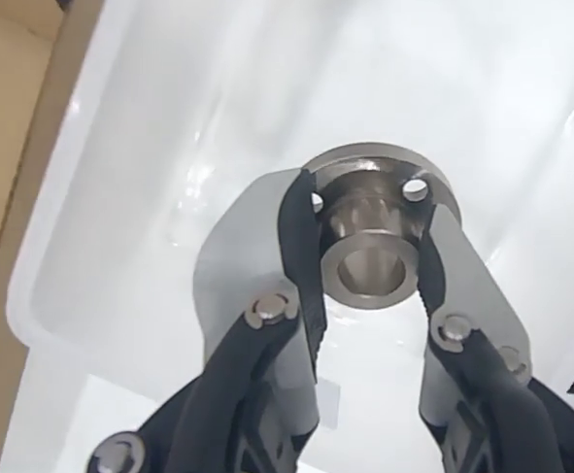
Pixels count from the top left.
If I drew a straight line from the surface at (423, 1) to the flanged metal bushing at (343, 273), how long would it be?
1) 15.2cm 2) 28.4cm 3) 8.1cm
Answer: 1) 15.2cm
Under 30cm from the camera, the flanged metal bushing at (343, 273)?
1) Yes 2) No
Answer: 1) Yes
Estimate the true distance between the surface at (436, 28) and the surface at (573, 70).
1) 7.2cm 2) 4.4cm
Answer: 1) 7.2cm
